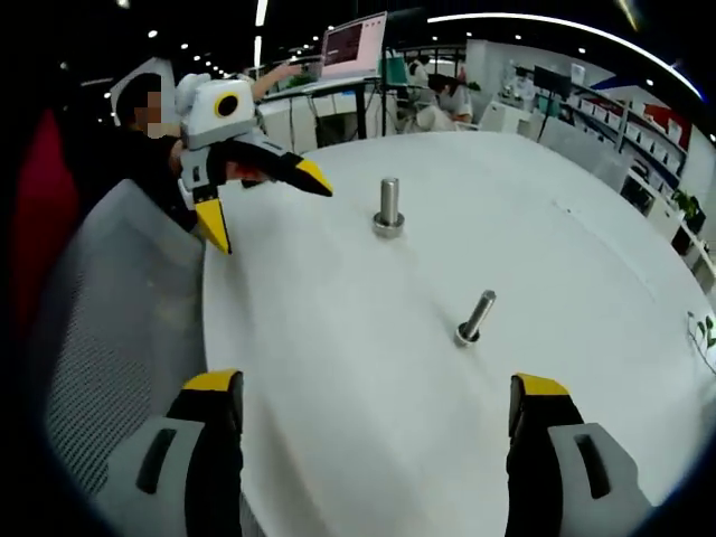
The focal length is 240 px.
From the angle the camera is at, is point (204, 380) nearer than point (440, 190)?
Yes

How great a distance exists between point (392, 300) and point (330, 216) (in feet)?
0.52

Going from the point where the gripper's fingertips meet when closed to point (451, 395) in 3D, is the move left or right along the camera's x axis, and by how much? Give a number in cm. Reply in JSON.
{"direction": "right", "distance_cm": 5.9}

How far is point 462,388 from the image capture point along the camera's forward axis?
15.3cm

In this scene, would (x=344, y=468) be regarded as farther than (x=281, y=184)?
No

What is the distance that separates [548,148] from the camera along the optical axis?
27.62 inches

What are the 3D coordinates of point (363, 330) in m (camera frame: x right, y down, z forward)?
(-0.002, 0.047, 0.194)

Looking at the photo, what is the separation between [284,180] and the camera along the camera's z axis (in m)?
0.23

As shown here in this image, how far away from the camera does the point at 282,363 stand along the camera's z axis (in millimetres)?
175

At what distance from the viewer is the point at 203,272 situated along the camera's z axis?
256mm

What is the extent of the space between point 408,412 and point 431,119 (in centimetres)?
218.0

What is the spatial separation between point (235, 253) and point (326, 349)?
0.18 m

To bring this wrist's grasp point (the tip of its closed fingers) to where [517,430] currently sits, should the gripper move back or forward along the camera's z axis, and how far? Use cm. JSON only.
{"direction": "back", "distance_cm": 6.5}

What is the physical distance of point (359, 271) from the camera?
9.42 inches

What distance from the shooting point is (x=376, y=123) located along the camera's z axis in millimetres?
1977

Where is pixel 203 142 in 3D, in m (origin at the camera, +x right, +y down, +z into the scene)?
(-0.158, -0.128, 0.164)

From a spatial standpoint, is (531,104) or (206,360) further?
(531,104)

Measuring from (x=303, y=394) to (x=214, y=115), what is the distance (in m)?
0.26

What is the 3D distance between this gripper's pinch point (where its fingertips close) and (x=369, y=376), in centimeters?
4.3

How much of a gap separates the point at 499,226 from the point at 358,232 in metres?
0.19

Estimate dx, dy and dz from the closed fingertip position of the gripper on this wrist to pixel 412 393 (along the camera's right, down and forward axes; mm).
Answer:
(30, 25, 29)

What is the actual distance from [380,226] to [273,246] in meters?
0.13

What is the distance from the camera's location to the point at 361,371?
16.9 cm

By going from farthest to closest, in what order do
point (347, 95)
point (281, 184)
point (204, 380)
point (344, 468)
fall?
point (347, 95) → point (281, 184) → point (344, 468) → point (204, 380)

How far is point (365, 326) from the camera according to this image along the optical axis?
196 millimetres

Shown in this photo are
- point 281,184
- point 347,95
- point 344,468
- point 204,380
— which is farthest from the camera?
point 347,95

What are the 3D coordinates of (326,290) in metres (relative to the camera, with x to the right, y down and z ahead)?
(-0.038, 0.015, 0.224)
